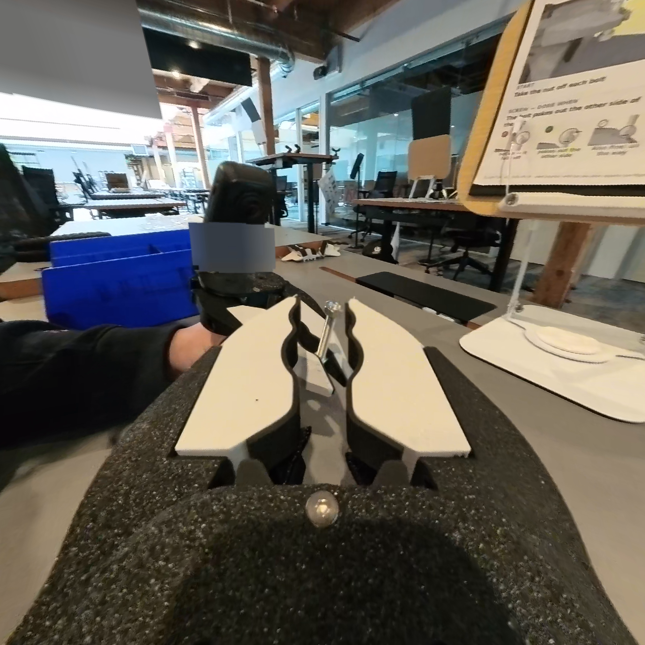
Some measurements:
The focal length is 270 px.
What's the camera depth reading for the spot at pixel (440, 363) (inches)? A rough figure will do. Return JSON.

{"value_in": 3}

Is the spot at pixel (371, 71) farther from the camera than the bolt at (326, 333), or is it the other way around? Return JSON.

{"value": "spot at pixel (371, 71)"}

I need to know: is the spot at pixel (549, 249) over 200 inches from the camera? Return JSON.

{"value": false}

i need the depth for the spot at pixel (562, 68)
(Unit: inches) A rough figure will do. Return JSON.

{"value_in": 11}

Please compute the straight-line distance between the bolt at (326, 333) and the spot at pixel (151, 429). (Unit: inches) A rough figure will do. Return JSON.

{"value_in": 4}

Identify the one closer to the camera: the spot at pixel (151, 429) or the spot at pixel (527, 71). Return JSON.

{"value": "spot at pixel (151, 429)"}

How distant is the spot at pixel (549, 249) from the spot at pixel (527, 71) (inches)? A rough figure will do. Return JSON.

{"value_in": 142}

Guess how far the spot at pixel (482, 243) is from the lens. (Unit: inches) A rough figure will do. Return JSON.

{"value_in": 93}

